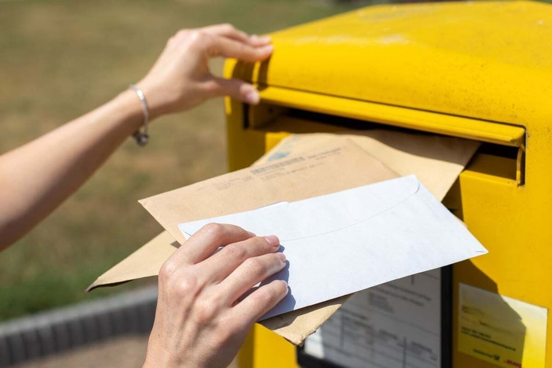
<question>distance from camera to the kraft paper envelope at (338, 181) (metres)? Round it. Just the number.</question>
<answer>0.87</answer>
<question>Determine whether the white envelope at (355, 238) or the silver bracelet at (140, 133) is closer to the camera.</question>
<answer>white envelope</answer>
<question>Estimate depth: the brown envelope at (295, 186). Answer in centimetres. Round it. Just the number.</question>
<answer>86</answer>
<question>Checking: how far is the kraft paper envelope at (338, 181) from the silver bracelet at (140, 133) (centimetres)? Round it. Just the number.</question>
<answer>32</answer>
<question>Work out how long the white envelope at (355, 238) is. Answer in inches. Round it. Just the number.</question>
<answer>9</answer>
